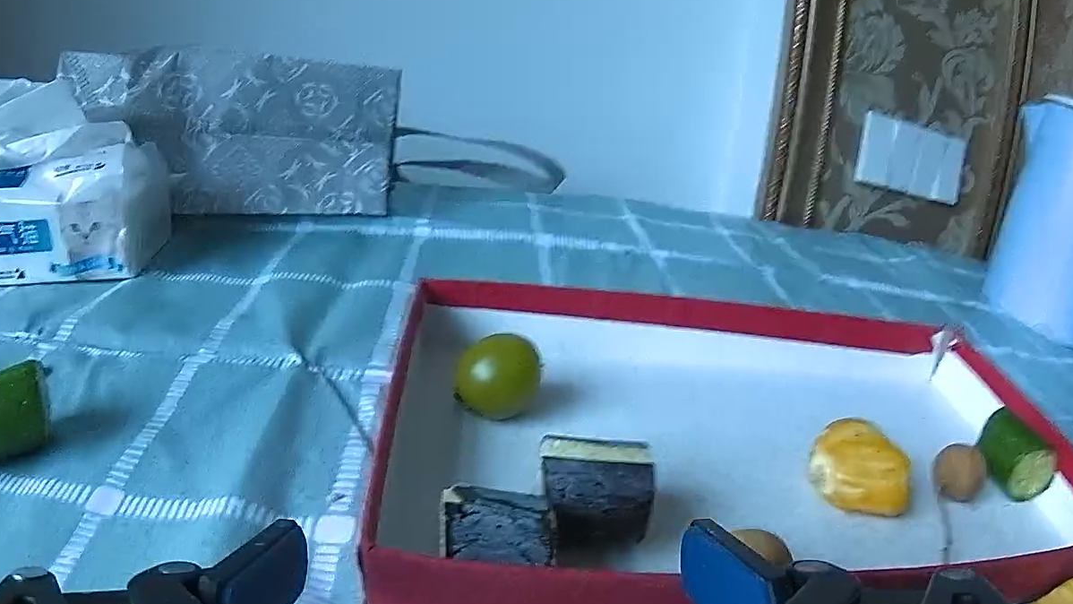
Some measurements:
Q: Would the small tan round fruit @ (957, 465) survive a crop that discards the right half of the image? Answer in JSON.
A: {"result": "no"}
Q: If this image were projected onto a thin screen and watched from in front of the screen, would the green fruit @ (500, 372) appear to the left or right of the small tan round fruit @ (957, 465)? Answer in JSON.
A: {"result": "left"}
